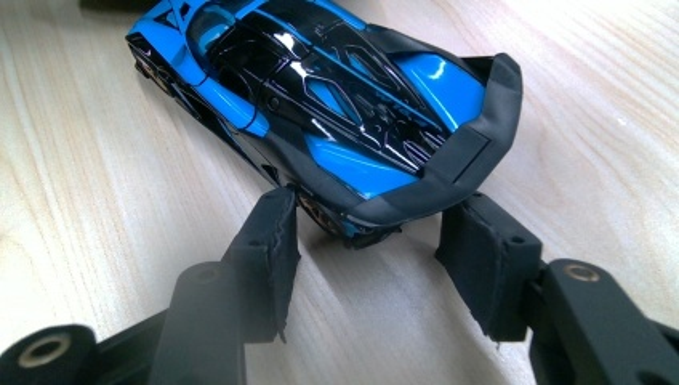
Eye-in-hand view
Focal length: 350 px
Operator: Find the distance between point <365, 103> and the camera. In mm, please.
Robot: About 97 millimetres.
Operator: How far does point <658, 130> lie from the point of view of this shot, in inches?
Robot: About 4.9 inches.
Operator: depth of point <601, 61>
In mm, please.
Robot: About 140 millimetres.
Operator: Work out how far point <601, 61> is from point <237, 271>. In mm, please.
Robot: About 160 millimetres.
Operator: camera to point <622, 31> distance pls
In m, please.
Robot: About 0.147 metres.
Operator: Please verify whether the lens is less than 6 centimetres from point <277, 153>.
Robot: No.
